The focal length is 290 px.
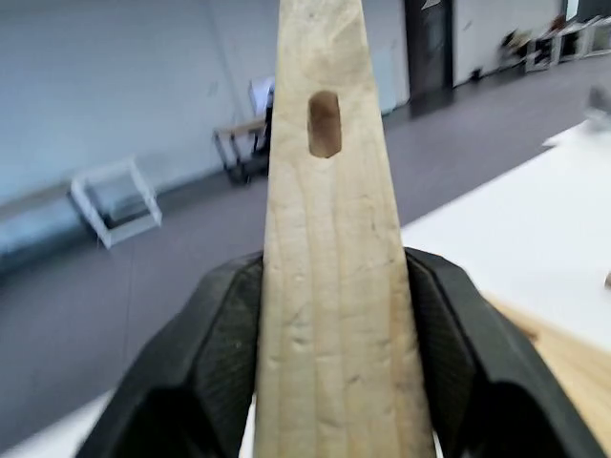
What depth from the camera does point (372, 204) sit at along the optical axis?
3.28 inches

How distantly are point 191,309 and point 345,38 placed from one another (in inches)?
4.01

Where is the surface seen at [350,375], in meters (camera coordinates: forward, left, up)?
(0.069, -0.008, -0.032)

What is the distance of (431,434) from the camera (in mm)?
62

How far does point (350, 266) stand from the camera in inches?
3.08

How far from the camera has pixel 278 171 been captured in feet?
0.292

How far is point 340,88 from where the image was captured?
96mm

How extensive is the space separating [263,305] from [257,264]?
11mm

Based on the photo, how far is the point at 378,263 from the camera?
0.254 feet

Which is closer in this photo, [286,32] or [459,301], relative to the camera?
[459,301]

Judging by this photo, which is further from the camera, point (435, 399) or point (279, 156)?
point (279, 156)

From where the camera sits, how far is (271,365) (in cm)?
7.2

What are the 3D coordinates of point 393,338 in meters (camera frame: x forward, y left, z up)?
(0.070, -0.018, -0.023)

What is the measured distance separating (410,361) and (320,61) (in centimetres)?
9.8

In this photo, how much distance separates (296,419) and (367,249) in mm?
45

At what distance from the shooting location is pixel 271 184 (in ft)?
0.290

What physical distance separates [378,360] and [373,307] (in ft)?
0.041

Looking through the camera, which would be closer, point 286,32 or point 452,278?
point 452,278

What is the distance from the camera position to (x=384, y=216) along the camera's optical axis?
3.21 inches

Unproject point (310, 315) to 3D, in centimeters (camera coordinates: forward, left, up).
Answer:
(7.5, 0.2, -1.9)
